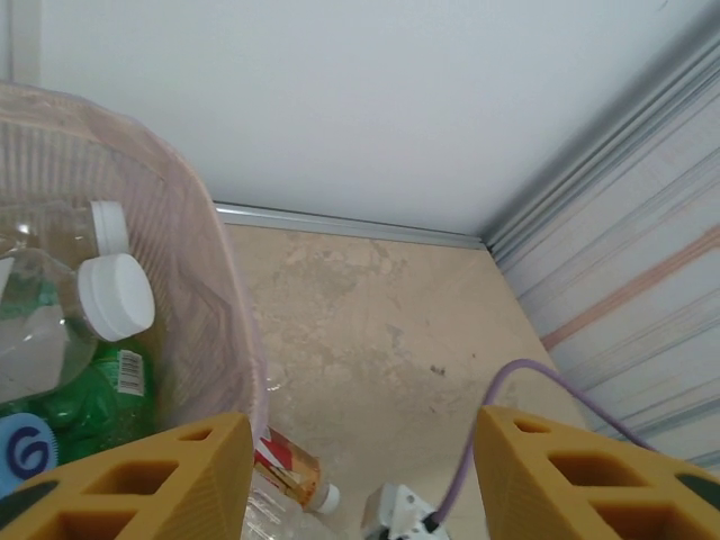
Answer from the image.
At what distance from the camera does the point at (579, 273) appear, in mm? 910 millimeters
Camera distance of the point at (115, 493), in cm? 6.9 centimeters
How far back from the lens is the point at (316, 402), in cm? 55.6 centimeters
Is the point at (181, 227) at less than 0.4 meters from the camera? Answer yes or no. yes
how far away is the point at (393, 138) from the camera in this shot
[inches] 30.1 inches
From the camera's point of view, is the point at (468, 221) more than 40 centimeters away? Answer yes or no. yes
